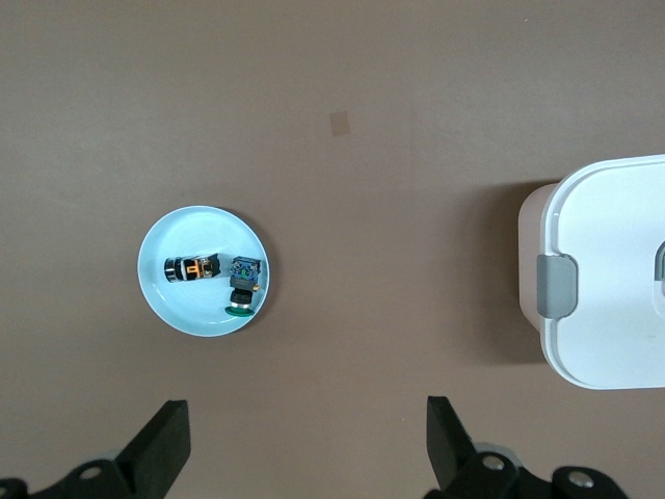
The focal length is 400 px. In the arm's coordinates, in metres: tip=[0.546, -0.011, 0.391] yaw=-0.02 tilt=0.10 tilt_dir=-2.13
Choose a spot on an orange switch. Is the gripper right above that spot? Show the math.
Orange switch: pixel (192, 268)
Going straight down, the gripper lands at: (343, 247)
Offset right in the picture: about -0.202 m
Offset up in the picture: about -0.020 m
Picture right, in the arm's axes = (cos(yaw), sin(yaw)) = (cos(-0.02), sin(-0.02)) = (1.000, -0.020)
Picture up, in the arm's axes = (-sin(yaw), cos(yaw)) = (0.020, 1.000)
Move = offset right * picture right + offset up * picture up = -0.202 * (1.000, -0.020) + (-0.020) * (0.020, 1.000) = (-0.202, -0.016) m
Goal = tip + move = (0.546, -0.011) + (-0.202, -0.016) = (0.344, -0.027) m
Length of the move = sqrt((-0.202)^2 + (-0.016)^2) = 0.203 m
Lined up (within 0.02 m)? 0.203 >= 0.02, so no
